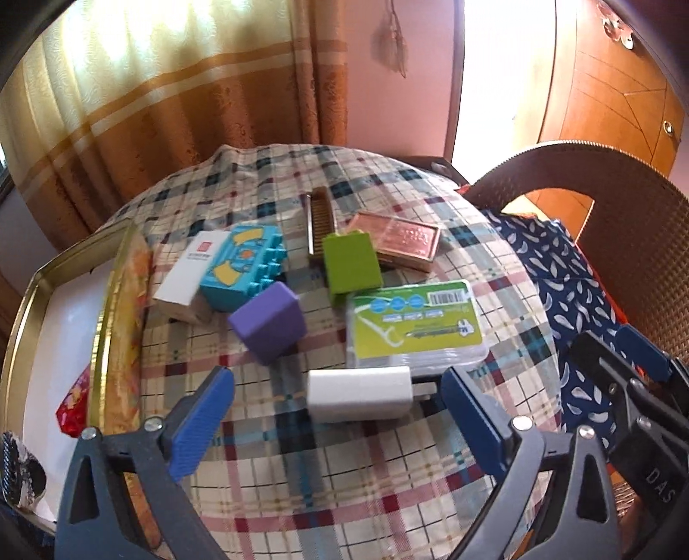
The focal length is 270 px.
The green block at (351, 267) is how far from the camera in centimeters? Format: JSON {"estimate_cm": 15.6}
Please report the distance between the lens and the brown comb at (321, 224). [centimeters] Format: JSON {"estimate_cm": 21.6}
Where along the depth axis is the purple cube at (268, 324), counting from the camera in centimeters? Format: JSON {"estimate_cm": 13.4}
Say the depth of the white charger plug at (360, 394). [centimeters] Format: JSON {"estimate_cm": 10.8}
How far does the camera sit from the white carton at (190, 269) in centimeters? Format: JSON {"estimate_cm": 17.6}
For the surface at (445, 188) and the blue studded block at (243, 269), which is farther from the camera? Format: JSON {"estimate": "surface at (445, 188)"}
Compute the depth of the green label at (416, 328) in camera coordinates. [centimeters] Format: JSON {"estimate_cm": 13.5}
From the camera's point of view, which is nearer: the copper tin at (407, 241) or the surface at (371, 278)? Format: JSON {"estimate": "surface at (371, 278)"}
